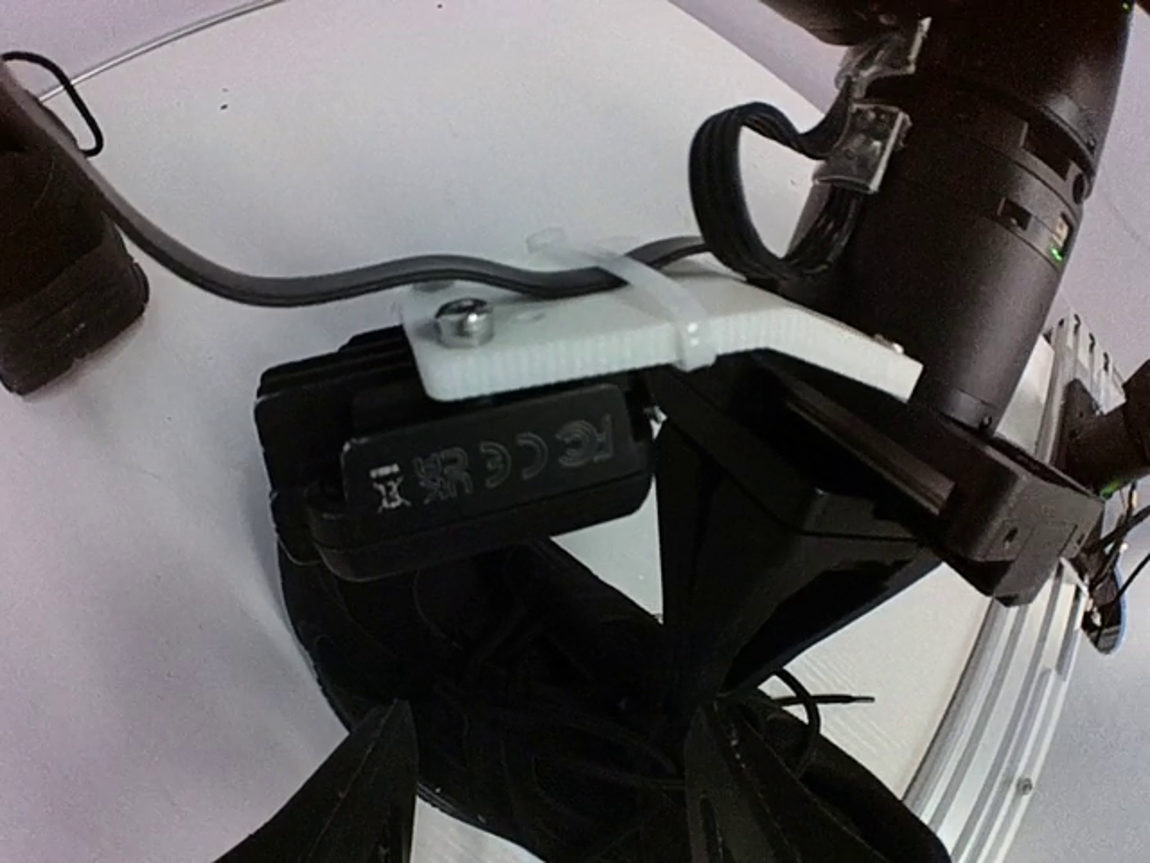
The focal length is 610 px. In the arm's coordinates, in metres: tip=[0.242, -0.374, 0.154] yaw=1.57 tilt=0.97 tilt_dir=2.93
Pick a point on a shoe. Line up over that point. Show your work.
Shoe: pixel (523, 703)
Going straight down, the gripper lands at: (480, 727)
Offset right in the image: about 0.011 m
Offset up in the image: about 0.008 m
Image right, in the arm's axes = (cos(yaw), sin(yaw)) = (cos(1.57), sin(1.57)) = (0.001, 1.000)
Image up, in the arm's axes = (-sin(yaw), cos(yaw)) = (-1.000, 0.001)
Move = offset right * image right + offset up * image up = 0.011 * (0.001, 1.000) + 0.008 * (-1.000, 0.001) = (-0.008, 0.011) m
Target = tip + move = (0.242, -0.374) + (-0.008, 0.011) = (0.234, -0.363) m
Length of the move = sqrt((-0.008)^2 + 0.011^2) = 0.014 m
Lined up before the move (within 0.02 m)? 0.014 < 0.02, so yes
